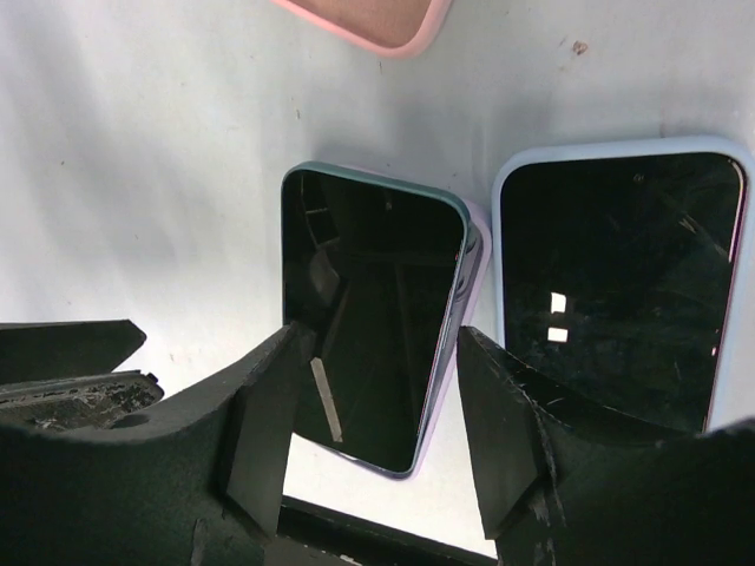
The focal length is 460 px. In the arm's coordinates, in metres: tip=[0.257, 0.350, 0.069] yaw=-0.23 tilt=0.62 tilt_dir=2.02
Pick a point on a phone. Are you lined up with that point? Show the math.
Phone: at (617, 236)
Where the gripper would land if it went straight down: (414, 298)
Gap right in the picture ≈ 0.065 m
Gap up in the picture ≈ 0.030 m
Picture right, in the arm's axes = (cos(yaw), sin(yaw)) = (cos(-0.23), sin(-0.23)) = (0.974, -0.228)
Picture up, in the arm's axes = (-sin(yaw), cos(yaw)) = (0.228, 0.974)
Move = gap right × picture right + gap up × picture up = 0.065 × (0.974, -0.228) + 0.030 × (0.228, 0.974) = (0.070, 0.014) m
Target = tip + move = (0.257, 0.350) + (0.070, 0.014) = (0.327, 0.364) m
Length of the move = √(0.070² + 0.014²) = 0.071 m
Lined up (within 0.02 m)? 0.071 ≥ 0.02, so no
